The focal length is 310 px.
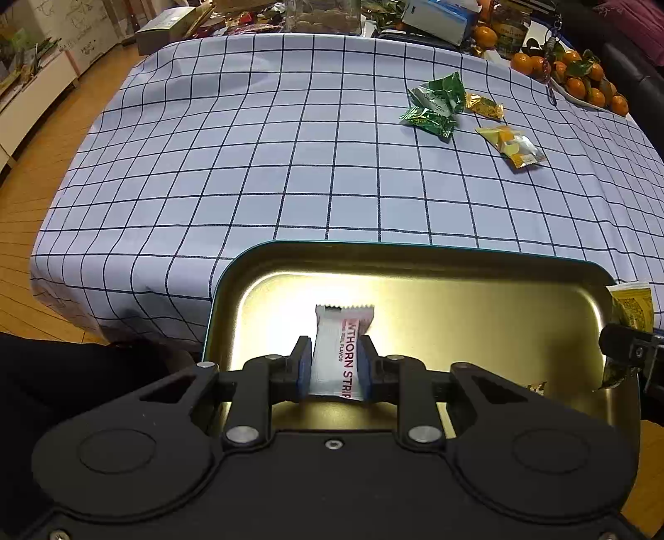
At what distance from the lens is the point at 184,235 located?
250 mm

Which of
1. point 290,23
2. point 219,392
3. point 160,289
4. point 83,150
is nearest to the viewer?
point 219,392

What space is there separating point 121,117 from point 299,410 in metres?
0.470

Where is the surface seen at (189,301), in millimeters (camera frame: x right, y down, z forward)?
(-117, 25, 228)

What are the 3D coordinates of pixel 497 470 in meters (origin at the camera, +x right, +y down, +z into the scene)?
(0.031, 0.038, 0.044)

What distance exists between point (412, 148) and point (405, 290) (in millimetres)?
162

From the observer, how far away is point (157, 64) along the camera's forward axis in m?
0.343

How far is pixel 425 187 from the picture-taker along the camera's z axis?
0.873 ft

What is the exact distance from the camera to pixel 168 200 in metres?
0.273

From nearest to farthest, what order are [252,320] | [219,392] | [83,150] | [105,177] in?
[219,392] < [252,320] < [105,177] < [83,150]

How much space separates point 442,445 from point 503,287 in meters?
0.188

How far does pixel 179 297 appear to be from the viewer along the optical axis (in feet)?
0.744

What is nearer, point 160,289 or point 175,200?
point 160,289

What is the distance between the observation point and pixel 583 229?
243 mm

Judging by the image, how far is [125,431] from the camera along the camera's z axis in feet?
0.168

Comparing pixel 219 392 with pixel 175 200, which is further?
pixel 175 200

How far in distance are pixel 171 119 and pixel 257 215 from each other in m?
0.237

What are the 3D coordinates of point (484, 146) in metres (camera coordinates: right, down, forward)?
(0.164, -0.136, 0.292)

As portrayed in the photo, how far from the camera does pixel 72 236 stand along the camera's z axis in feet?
0.859

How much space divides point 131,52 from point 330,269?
2326 mm

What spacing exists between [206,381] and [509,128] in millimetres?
374

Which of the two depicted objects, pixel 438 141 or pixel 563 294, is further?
pixel 438 141

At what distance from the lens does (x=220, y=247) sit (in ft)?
0.789
